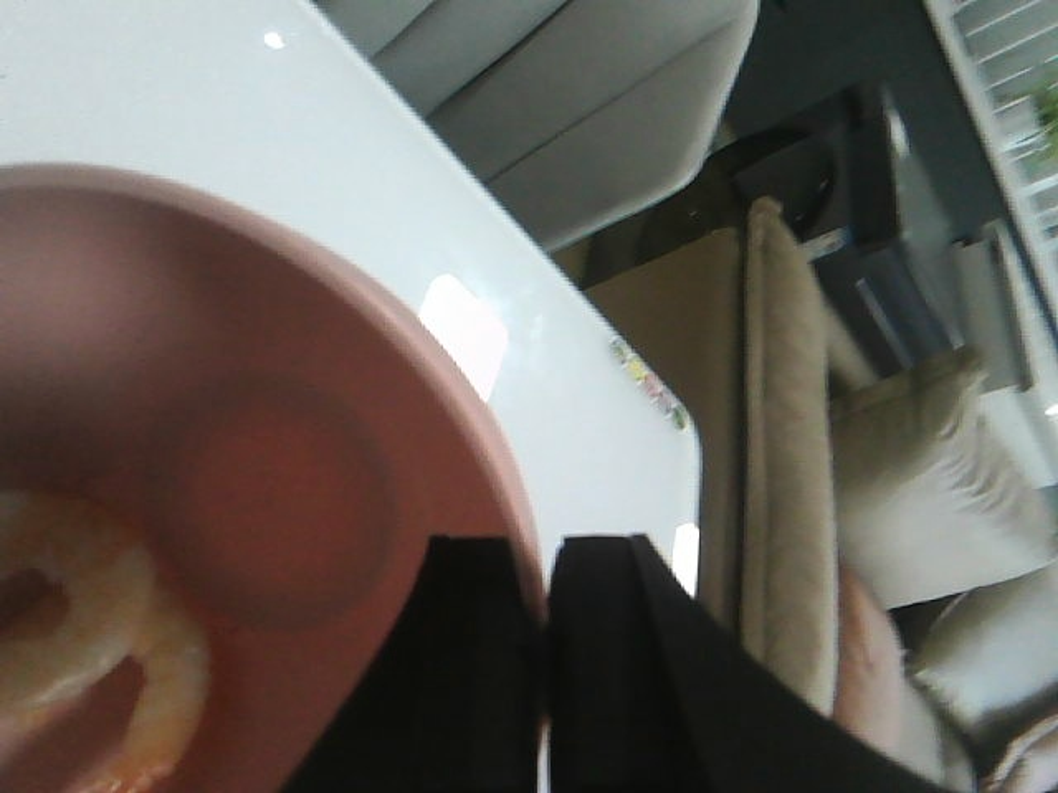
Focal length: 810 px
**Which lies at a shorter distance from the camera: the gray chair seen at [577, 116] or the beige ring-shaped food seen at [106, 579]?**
the beige ring-shaped food

